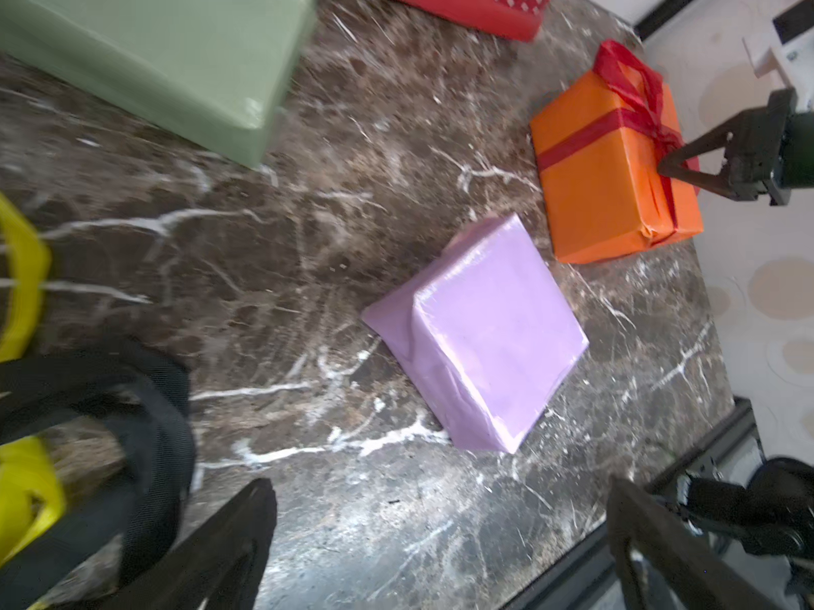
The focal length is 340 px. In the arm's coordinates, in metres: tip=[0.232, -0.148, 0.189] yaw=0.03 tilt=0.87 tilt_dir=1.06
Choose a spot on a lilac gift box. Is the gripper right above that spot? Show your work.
Lilac gift box: at (483, 335)
Where the gripper would land: (309, 436)
Error right in the picture ≈ 0.097 m
Error up in the picture ≈ 0.065 m
Picture right, in the arm's axes = (cos(yaw), sin(yaw)) = (cos(0.03), sin(0.03)) = (1.000, 0.030)
Picture up, in the arm's axes = (-sin(yaw), cos(yaw)) = (-0.030, 1.000)
Move = error right × picture right + error up × picture up = 0.097 × (1.000, 0.030) + 0.065 × (-0.030, 1.000) = (0.095, 0.068) m
New position = tip + move = (0.232, -0.148) + (0.095, 0.068) = (0.327, -0.080) m
Distance to move = √(0.095² + 0.068²) = 0.117 m
Lined up (within 0.02 m)? 0.117 ≥ 0.02, so no
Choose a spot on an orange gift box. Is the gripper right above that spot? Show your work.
Orange gift box: at (605, 132)
Where the gripper would land: (309, 436)
Error right in the picture ≈ 0.252 m
Error up in the picture ≈ 0.276 m
Picture right, in the arm's axes = (cos(yaw), sin(yaw)) = (cos(0.03), sin(0.03)) = (1.000, 0.030)
Picture up, in the arm's axes = (-sin(yaw), cos(yaw)) = (-0.030, 1.000)
Move = error right × picture right + error up × picture up = 0.252 × (1.000, 0.030) + 0.276 × (-0.030, 1.000) = (0.244, 0.284) m
New position = tip + move = (0.232, -0.148) + (0.244, 0.284) = (0.476, 0.136) m
Distance to move = √(0.244² + 0.284²) = 0.374 m
Lined up (within 0.02 m)? 0.374 ≥ 0.02, so no
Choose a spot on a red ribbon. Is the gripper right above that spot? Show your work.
Red ribbon: at (639, 117)
Where the gripper would land: (309, 436)
Error right in the picture ≈ 0.288 m
Error up in the picture ≈ 0.294 m
Picture right, in the arm's axes = (cos(yaw), sin(yaw)) = (cos(0.03), sin(0.03)) = (1.000, 0.030)
Picture up, in the arm's axes = (-sin(yaw), cos(yaw)) = (-0.030, 1.000)
Move = error right × picture right + error up × picture up = 0.288 × (1.000, 0.030) + 0.294 × (-0.030, 1.000) = (0.279, 0.303) m
New position = tip + move = (0.232, -0.148) + (0.279, 0.303) = (0.511, 0.155) m
Distance to move = √(0.279² + 0.303²) = 0.412 m
Lined up (within 0.02 m)? 0.412 ≥ 0.02, so no
